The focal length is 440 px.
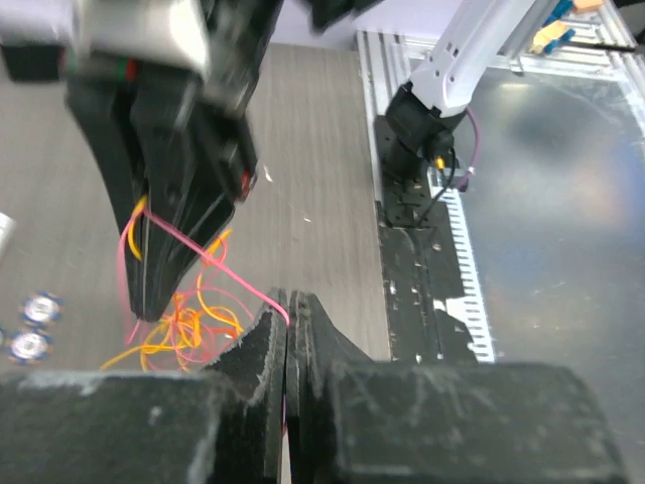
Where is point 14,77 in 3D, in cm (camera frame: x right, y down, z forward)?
(-44.3, -23.7, 60.0)

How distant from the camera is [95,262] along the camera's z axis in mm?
503

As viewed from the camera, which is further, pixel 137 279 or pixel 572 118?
pixel 572 118

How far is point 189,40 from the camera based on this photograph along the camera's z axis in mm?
165

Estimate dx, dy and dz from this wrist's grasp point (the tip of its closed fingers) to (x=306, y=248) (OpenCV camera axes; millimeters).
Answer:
(-11, -10, 416)

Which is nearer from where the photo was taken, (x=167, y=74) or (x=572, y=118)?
(x=167, y=74)

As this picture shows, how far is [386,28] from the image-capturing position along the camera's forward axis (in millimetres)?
797

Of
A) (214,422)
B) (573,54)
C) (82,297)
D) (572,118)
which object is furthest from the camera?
(573,54)

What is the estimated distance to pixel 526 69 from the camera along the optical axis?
0.821 meters

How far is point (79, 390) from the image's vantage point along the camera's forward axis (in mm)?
32

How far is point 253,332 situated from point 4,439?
72 mm

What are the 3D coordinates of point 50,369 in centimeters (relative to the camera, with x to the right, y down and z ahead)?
(-28.5, 13.4, 44.0)

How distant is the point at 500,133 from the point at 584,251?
22.8cm

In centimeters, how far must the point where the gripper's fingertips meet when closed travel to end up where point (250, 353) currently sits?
6.2

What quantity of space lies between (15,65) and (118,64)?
0.574 metres

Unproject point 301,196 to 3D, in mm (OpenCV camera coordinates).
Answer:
(-29, -63, 602)

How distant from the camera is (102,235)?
521 millimetres

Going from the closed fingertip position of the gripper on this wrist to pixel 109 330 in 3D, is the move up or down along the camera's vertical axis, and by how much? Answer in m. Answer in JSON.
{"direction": "down", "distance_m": 0.079}

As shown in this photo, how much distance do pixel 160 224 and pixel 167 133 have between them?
5.0 centimetres

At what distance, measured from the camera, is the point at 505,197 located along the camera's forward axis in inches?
26.17

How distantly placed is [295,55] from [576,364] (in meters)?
0.619

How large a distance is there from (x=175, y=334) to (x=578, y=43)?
0.929 m

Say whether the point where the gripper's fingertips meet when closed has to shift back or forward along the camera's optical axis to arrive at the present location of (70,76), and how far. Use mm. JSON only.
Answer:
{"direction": "forward", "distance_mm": 23}

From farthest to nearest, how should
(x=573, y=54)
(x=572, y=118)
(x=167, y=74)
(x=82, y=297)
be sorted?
(x=573, y=54), (x=572, y=118), (x=82, y=297), (x=167, y=74)

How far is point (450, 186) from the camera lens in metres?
0.656

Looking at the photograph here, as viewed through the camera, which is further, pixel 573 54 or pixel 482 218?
pixel 573 54

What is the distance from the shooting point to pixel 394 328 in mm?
533
